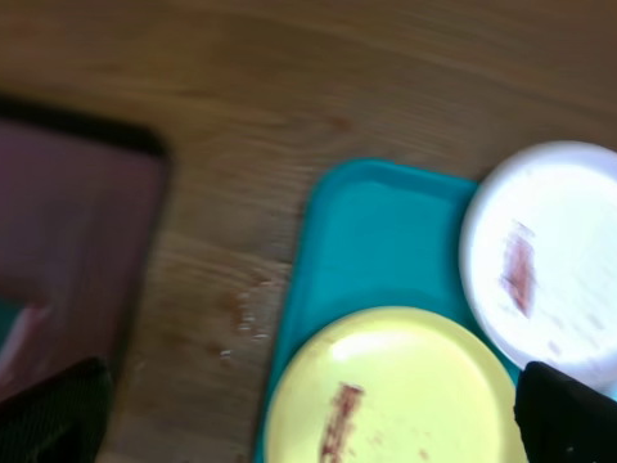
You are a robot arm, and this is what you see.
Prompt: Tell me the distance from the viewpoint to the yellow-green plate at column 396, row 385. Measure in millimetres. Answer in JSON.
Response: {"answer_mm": 311}

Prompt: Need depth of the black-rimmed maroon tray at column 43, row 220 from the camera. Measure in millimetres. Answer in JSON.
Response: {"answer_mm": 314}

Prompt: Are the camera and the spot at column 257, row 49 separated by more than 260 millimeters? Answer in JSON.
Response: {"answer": true}

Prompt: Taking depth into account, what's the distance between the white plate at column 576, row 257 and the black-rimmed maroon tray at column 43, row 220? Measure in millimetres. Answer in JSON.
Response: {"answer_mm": 417}

